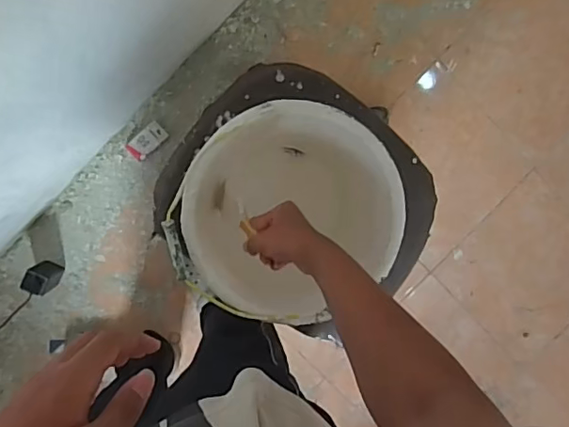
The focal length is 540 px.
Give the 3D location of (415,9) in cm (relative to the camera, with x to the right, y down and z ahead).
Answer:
(32.2, -50.1, 132.1)

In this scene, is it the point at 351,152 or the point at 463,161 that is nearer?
the point at 351,152

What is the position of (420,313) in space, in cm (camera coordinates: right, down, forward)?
(34.9, 25.6, 137.3)

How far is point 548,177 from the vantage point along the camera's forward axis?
138.7cm

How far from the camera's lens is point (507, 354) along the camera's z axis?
1.420 metres

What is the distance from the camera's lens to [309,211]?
86.9cm

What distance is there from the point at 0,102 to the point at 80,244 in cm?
70.3

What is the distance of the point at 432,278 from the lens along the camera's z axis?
1385 millimetres

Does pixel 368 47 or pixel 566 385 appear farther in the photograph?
pixel 566 385

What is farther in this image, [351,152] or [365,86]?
[365,86]

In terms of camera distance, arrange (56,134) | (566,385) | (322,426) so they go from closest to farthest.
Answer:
1. (322,426)
2. (56,134)
3. (566,385)

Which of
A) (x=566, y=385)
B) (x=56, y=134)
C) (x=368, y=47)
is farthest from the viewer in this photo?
(x=566, y=385)

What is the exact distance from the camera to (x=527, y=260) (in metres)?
1.410

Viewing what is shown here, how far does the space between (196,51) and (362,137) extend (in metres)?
0.708

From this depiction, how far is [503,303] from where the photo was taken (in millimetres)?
1416

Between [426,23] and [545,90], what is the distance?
1.157 feet

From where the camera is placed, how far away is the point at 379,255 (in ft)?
2.349

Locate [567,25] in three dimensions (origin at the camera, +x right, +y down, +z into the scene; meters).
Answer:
(0.709, -0.470, 1.342)

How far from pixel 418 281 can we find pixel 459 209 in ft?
0.707

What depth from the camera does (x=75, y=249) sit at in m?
1.283

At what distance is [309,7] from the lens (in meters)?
1.300

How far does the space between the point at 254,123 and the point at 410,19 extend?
823mm

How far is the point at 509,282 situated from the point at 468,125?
16.81 inches
